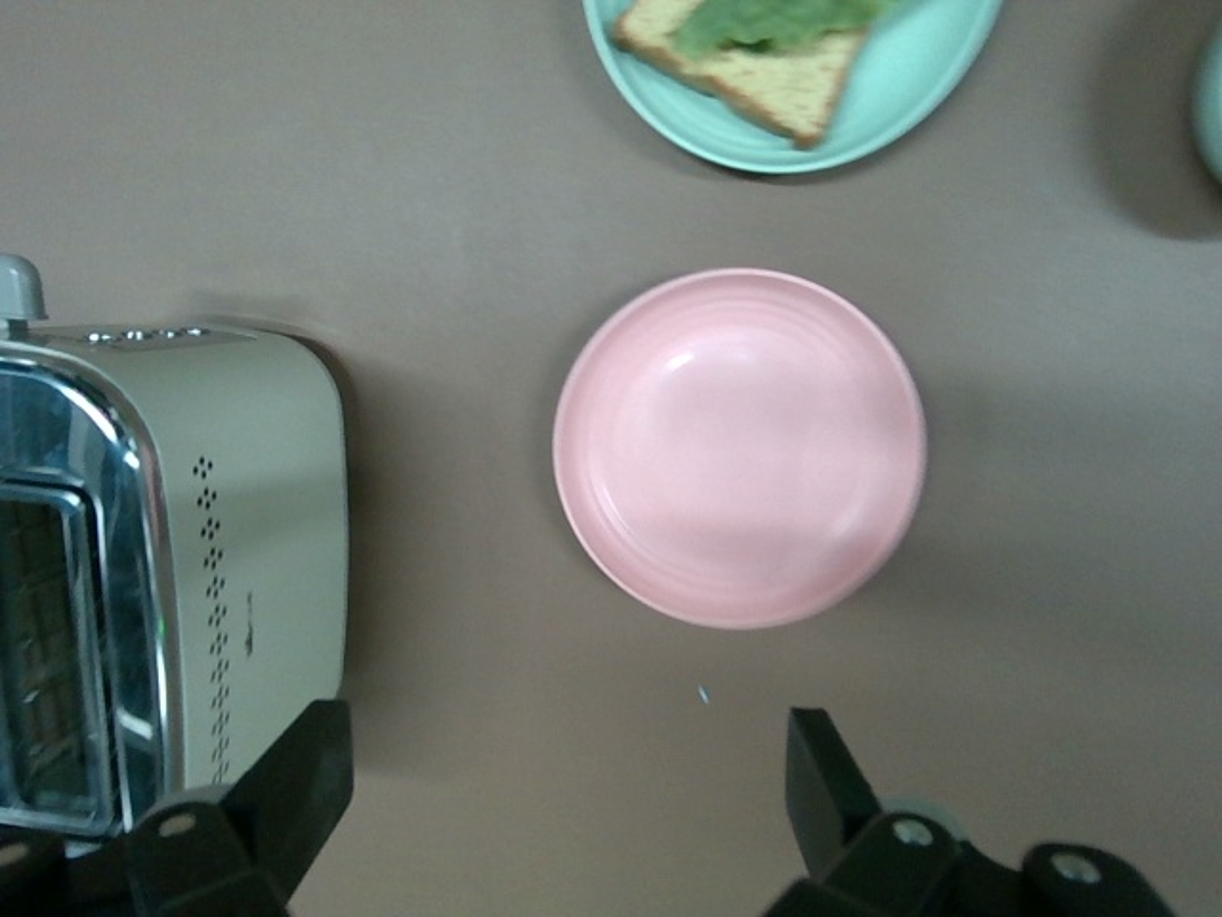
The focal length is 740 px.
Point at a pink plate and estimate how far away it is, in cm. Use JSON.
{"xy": [739, 440], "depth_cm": 42.4}
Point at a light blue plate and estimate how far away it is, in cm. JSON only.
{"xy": [923, 46], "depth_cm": 36.0}
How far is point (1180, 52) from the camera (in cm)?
35.9
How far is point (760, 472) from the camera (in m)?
0.43
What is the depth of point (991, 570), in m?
0.42
